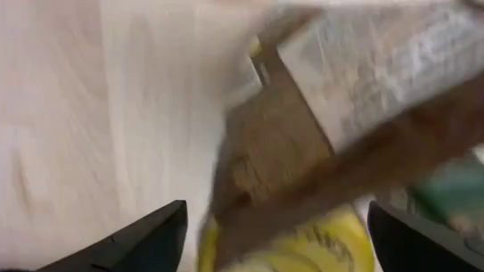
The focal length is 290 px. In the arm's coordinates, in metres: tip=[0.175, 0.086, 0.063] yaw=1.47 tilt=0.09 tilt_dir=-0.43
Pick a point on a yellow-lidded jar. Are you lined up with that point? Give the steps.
Yellow-lidded jar: pixel (285, 268)
Spot straight below the gripper: (279, 210)
Error right in the picture ≈ -0.001 m
Error up in the picture ≈ 0.006 m, after correcting for the viewing angle (in raw pixels, the point is below the landing spot)
Picture right, in the arm's axes = (cos(yaw), sin(yaw)) = (cos(1.47), sin(1.47)) = (0.101, 0.995)
Picture up, in the arm's axes = (-sin(yaw), cos(yaw)) = (-0.995, 0.101)
Move = error right * picture right + error up * picture up = -0.001 * (0.101, 0.995) + 0.006 * (-0.995, 0.101) = (-0.006, 0.000) m
Target = tip + move = (0.175, 0.086) + (-0.006, 0.000) = (0.169, 0.086) m
Length of the move = sqrt((-0.006)^2 + 0.000^2) = 0.006 m
Lined up (within 0.02 m)? 0.006 < 0.02, so yes
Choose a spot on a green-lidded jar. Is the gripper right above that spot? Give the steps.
Green-lidded jar: pixel (481, 205)
Spot straight below the gripper: (279, 210)
Error right in the picture ≈ 0.079 m
Error up in the picture ≈ 0.000 m
Picture right, in the arm's axes = (cos(yaw), sin(yaw)) = (cos(1.47), sin(1.47)) = (0.101, 0.995)
Picture up, in the arm's axes = (-sin(yaw), cos(yaw)) = (-0.995, 0.101)
Move = error right * picture right + error up * picture up = 0.079 * (0.101, 0.995) + 0.000 * (-0.995, 0.101) = (0.008, 0.079) m
Target = tip + move = (0.175, 0.086) + (0.008, 0.079) = (0.183, 0.165) m
Length of the move = sqrt(0.008^2 + 0.079^2) = 0.079 m
Lined up (within 0.02 m)? 0.079 >= 0.02, so no
